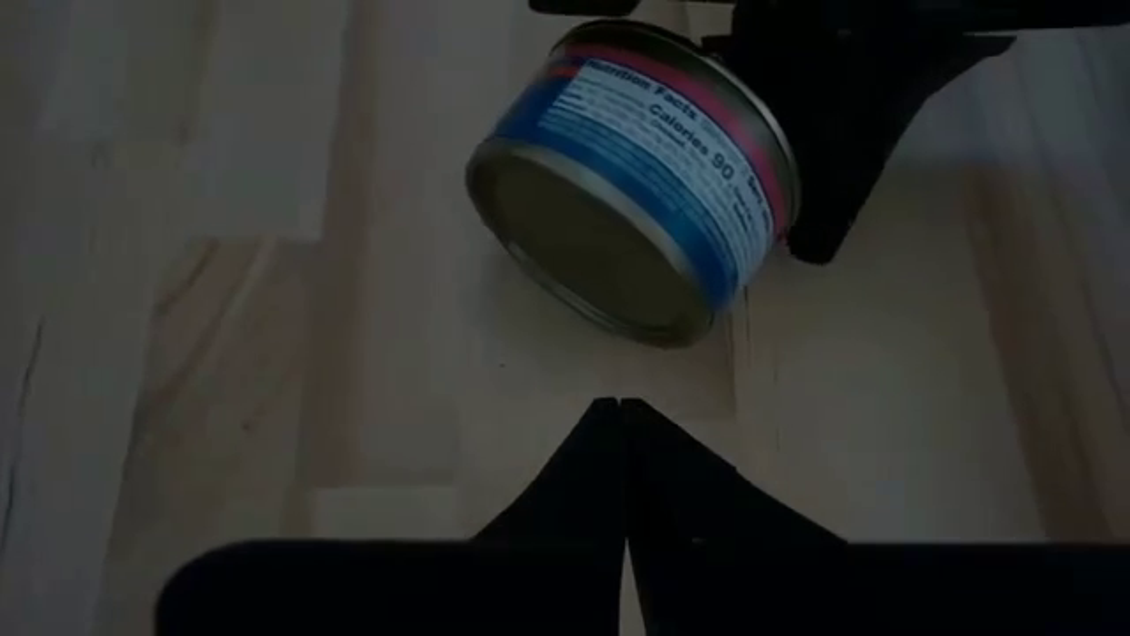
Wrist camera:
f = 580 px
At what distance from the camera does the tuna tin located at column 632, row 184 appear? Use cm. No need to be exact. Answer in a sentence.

From where the picture was taken, the tuna tin located at column 632, row 184 is about 12 cm away.

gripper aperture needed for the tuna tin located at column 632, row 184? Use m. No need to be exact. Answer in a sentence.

The tuna tin located at column 632, row 184 has a width of 0.07 m.

